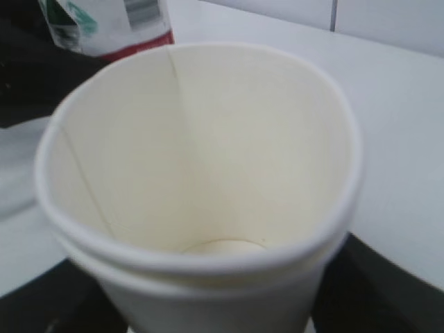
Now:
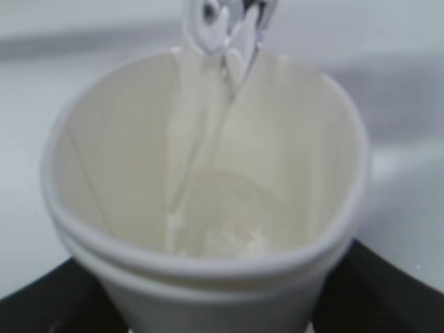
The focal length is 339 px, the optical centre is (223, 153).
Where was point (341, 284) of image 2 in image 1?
on the gripper
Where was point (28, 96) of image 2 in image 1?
out of view
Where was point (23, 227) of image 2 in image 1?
out of view
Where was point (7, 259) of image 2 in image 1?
out of view
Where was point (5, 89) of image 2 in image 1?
out of view
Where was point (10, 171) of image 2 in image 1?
out of view
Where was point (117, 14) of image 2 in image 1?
out of view
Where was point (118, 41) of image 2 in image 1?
out of view
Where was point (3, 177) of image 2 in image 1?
out of view
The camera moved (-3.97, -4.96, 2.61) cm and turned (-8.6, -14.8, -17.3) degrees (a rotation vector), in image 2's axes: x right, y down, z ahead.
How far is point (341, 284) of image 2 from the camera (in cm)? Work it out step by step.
In image 1: it moves with the camera, so can't triangulate
Depth ~ 7.5 cm
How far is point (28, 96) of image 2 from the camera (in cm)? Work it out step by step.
In image 1: out of view, so can't triangulate
Depth ~ 32.1 cm
